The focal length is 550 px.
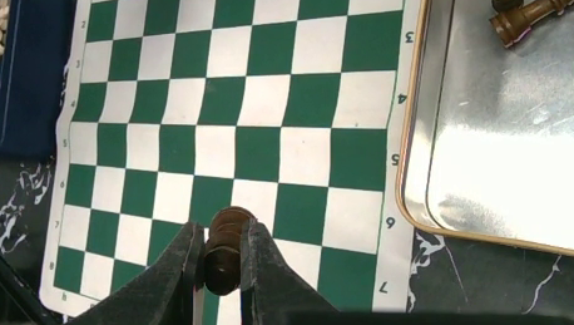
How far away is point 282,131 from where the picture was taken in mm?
363

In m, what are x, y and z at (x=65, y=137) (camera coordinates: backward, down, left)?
(-0.480, -0.023, 0.201)

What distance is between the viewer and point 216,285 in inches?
5.32

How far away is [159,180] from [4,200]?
0.217 metres

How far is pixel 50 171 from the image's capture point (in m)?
0.491

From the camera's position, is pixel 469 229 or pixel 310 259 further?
pixel 310 259

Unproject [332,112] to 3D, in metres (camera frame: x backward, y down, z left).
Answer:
(-0.347, -0.032, -0.028)

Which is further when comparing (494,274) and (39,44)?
(39,44)

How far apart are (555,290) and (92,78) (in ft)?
1.278

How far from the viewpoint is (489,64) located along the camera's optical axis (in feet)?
0.984

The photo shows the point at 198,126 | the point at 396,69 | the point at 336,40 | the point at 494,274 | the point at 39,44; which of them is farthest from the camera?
the point at 39,44

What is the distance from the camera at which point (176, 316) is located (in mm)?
87

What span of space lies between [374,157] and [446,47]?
74mm

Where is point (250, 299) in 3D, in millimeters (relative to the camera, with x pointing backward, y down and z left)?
(-91, 23, 6)

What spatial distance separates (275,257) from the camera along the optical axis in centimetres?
11.4

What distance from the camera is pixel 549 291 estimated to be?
276 millimetres

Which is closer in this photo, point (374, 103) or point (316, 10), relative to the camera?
point (374, 103)

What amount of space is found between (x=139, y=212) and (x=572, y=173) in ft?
0.982

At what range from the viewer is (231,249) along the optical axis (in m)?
0.136

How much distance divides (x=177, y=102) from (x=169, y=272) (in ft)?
1.074

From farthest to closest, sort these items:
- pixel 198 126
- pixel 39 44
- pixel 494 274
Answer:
pixel 39 44, pixel 198 126, pixel 494 274

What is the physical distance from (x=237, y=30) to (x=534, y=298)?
0.257m

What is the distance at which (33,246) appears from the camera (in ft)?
1.620
